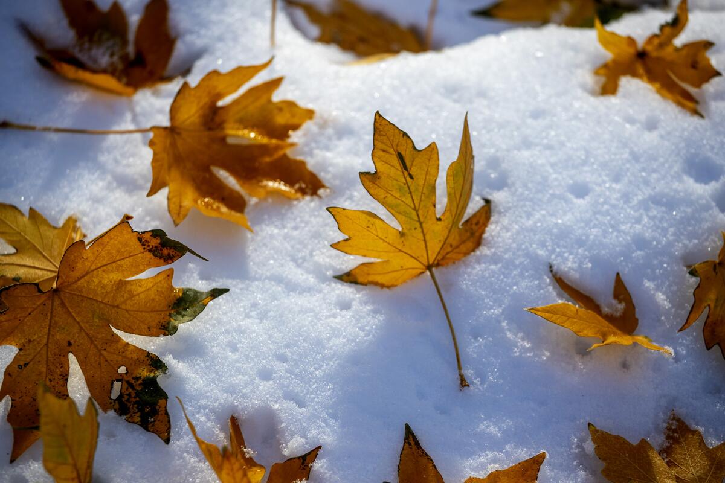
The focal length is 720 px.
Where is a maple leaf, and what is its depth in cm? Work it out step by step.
Pixel: (412, 214)
Opposite edges: (408, 136), (460, 384)
Span in the image = sqrt((460 - 408)^2 + (384 - 136)^2) = 253 px
Real span ≈ 11.5 cm
Depth = focal length * real span / span in the image = 720 * 11.5 / 253 = 32.7 cm
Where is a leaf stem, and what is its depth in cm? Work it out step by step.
Pixel: (449, 326)
Opposite edges: (432, 267), (465, 386)
Span in the image = sqrt((465 - 432)^2 + (386 - 267)^2) = 123 px
Real span ≈ 5.7 cm
Depth = focal length * real span / span in the image = 720 * 5.7 / 123 = 33.4 cm
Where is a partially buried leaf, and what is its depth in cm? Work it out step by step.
Pixel: (228, 148)
Opposite edges: (151, 181), (314, 111)
Span in the image = sqrt((314 - 151)^2 + (181 - 111)^2) = 177 px
Real span ≈ 9.2 cm
Depth = focal length * real span / span in the image = 720 * 9.2 / 177 = 37.4 cm
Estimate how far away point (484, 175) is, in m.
0.388
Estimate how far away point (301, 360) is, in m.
0.338
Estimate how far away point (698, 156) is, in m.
0.386
